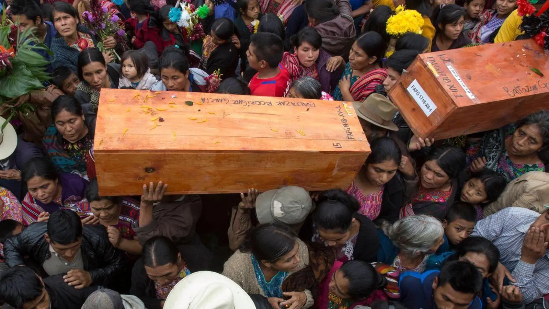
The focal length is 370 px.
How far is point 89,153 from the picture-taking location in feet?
11.1

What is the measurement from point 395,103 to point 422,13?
269 centimetres

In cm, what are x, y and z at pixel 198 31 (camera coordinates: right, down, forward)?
(-110, -178, 530)

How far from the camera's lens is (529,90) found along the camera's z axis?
301 cm

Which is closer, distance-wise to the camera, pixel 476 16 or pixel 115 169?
pixel 115 169

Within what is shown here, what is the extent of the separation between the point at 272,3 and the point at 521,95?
12.1 ft

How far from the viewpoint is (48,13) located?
17.4ft

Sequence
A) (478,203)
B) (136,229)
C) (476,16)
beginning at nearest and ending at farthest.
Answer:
(136,229), (478,203), (476,16)

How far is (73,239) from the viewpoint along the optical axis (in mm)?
2590

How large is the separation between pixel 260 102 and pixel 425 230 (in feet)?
5.12

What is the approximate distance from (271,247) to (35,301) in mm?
1524

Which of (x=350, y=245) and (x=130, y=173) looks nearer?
(x=130, y=173)

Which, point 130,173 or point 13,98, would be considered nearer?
point 130,173

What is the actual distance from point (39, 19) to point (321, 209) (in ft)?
13.7

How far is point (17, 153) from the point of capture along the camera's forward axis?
3396mm

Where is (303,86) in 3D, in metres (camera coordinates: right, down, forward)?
(0.26, -0.62, 3.31)

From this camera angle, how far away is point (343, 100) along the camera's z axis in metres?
3.77

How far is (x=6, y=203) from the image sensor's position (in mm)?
3076

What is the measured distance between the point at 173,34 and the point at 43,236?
3689 millimetres

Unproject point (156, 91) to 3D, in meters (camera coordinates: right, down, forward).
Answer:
(-0.87, -0.46, 2.70)

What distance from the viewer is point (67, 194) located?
3252 mm

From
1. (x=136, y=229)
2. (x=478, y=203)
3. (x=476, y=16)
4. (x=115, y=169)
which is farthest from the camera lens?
(x=476, y=16)

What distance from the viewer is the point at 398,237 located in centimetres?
280
